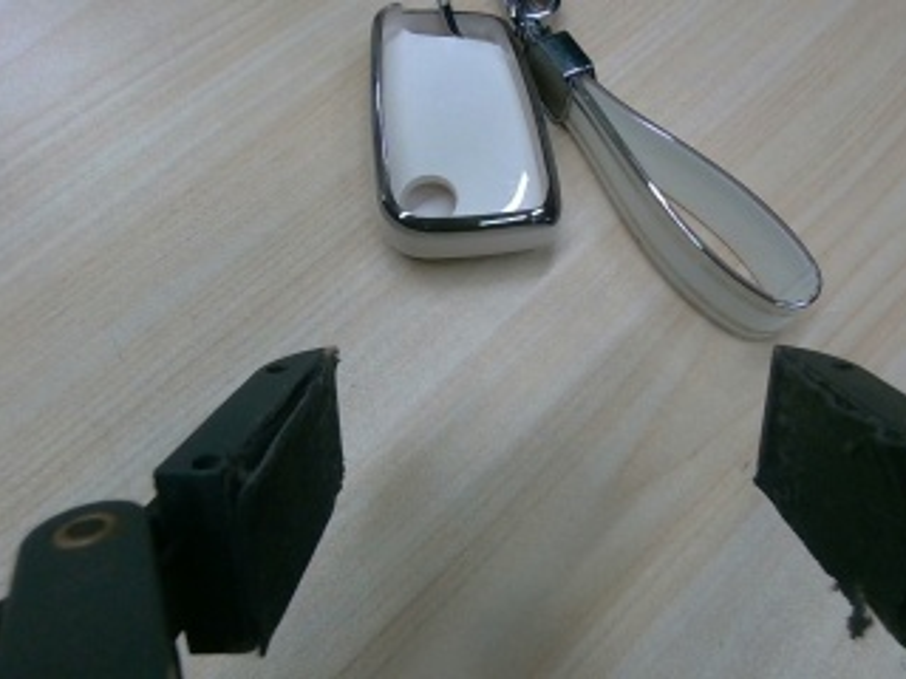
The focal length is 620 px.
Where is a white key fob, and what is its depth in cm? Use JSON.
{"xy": [465, 159], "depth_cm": 13.8}
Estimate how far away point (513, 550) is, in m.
0.123
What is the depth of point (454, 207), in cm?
13.5
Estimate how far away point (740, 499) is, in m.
0.128
